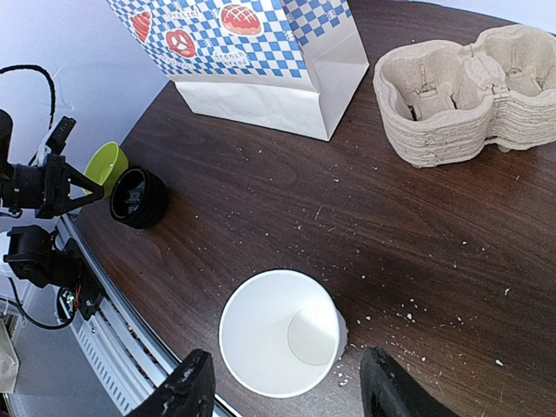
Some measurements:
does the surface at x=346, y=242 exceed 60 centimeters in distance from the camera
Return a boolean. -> false
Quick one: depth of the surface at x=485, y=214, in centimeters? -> 25.6 centimeters
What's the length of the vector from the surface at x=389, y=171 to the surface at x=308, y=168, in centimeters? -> 9.9 centimeters
